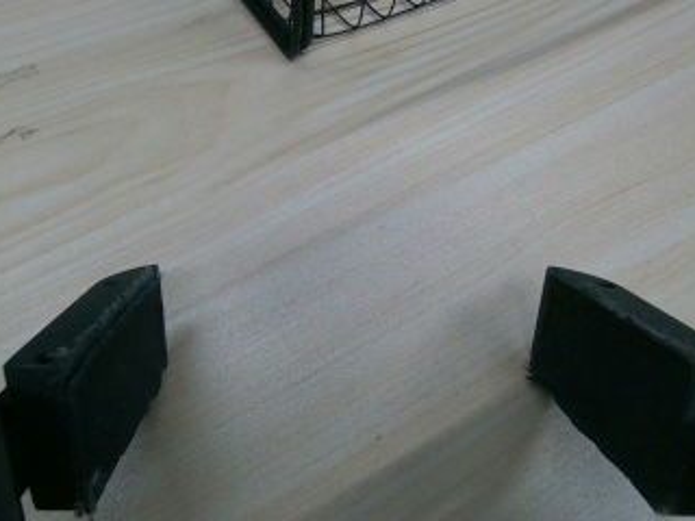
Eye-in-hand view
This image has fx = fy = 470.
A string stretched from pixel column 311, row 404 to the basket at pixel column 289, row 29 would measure 11 centimetres.
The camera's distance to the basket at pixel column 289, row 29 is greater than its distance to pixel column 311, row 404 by 4 centimetres.
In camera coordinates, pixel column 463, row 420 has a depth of 10 centimetres.
